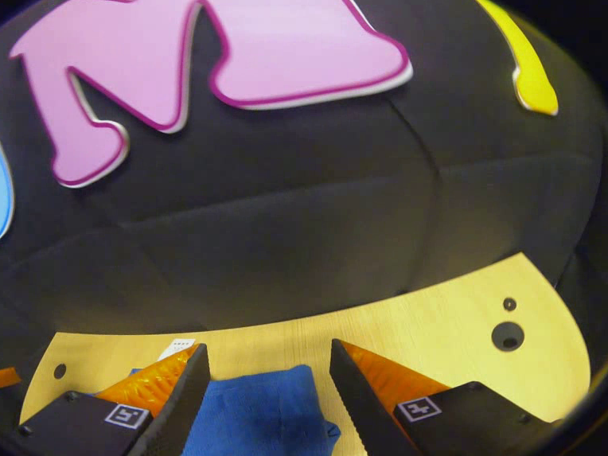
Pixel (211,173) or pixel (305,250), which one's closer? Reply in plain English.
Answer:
Of pixel (305,250) and pixel (211,173), the one in front from the camera's view is pixel (211,173).
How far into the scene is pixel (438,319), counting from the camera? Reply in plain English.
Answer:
Measured from the camera, pixel (438,319) is 30.8cm away.
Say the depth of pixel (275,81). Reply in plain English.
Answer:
Pixel (275,81) lies at roughly 16.4cm from the camera.
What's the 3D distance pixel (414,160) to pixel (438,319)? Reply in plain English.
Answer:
Going straight from pixel (414,160) to pixel (438,319) covers 25.0cm.
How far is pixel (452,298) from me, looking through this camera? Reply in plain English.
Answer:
Pixel (452,298) is at a depth of 33.3cm.
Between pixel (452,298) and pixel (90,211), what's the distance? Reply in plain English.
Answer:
Pixel (452,298) and pixel (90,211) sit about 50.8cm from each other.
